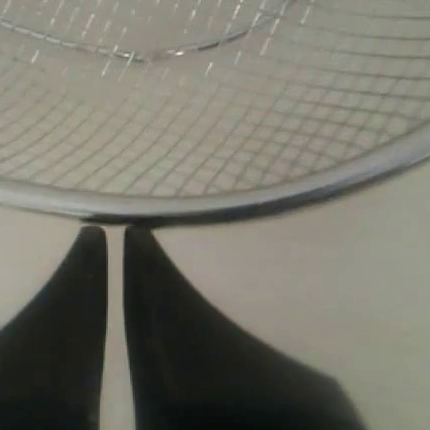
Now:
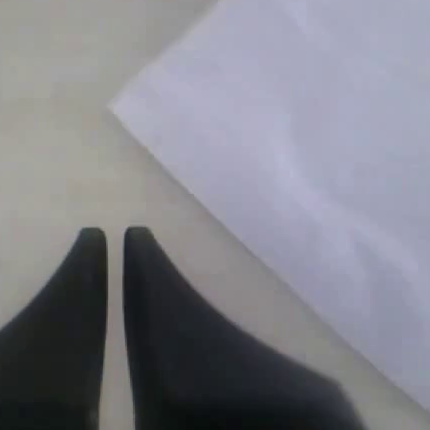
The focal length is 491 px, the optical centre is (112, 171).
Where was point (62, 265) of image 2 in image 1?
on the gripper
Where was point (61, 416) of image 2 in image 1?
on the gripper
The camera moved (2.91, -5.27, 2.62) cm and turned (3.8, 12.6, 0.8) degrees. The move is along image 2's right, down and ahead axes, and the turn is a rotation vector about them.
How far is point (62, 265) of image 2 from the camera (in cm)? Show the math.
Same point in image 1: it moves with the camera, so can't triangulate
Estimated depth ~ 10.2 cm
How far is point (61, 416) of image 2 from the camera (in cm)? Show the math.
Same point in image 1: it moves with the camera, so can't triangulate
Estimated depth ~ 5.0 cm
